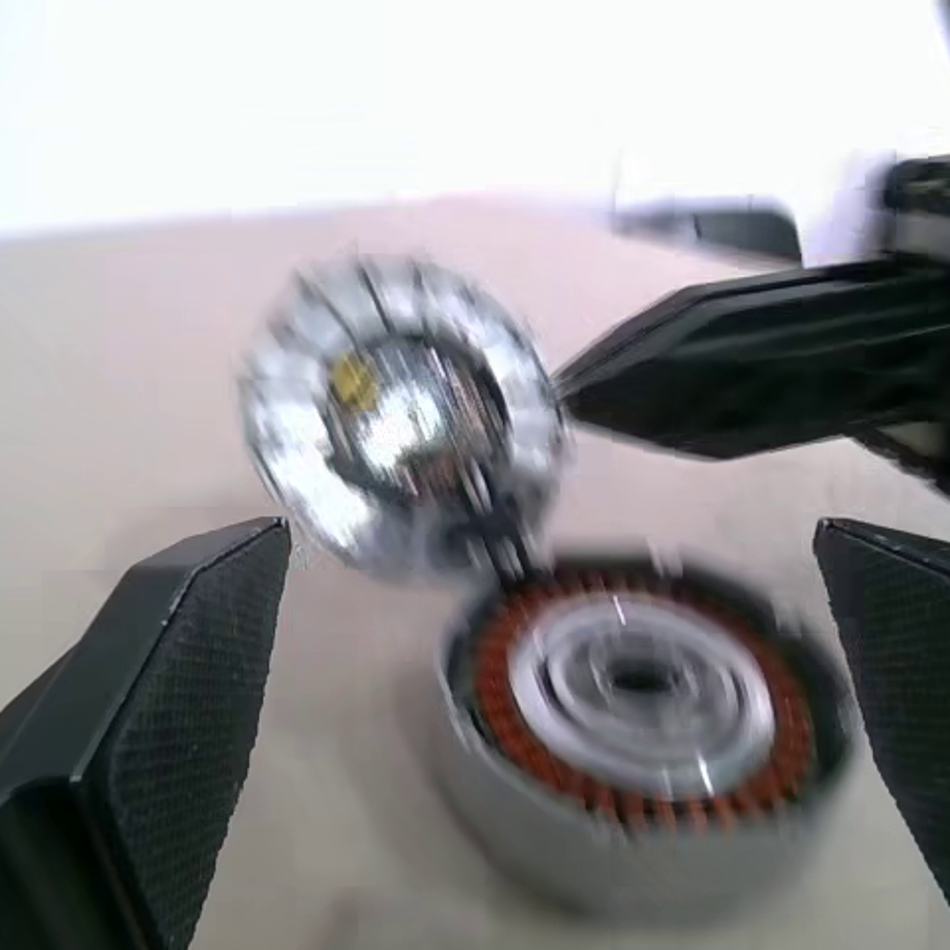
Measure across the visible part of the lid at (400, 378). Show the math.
Real span ≈ 8.6 cm
Edge pixels: (392, 259), (415, 575)
Span in pixels = √((415 − 392)² + (575 − 259)²) = 317 px
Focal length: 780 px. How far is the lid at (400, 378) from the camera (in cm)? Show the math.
Distance from the camera = focal length × real span ÷ span in pixels = 780 × 8.6 ÷ 317 = 21.2 cm
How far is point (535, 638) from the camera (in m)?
0.189
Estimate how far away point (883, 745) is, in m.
0.087
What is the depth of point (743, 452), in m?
0.138
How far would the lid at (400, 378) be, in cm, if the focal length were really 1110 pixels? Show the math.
Distance from the camera = focal length × real span ÷ span in pixels = 1110 × 8.6 ÷ 317 = 30.1 cm
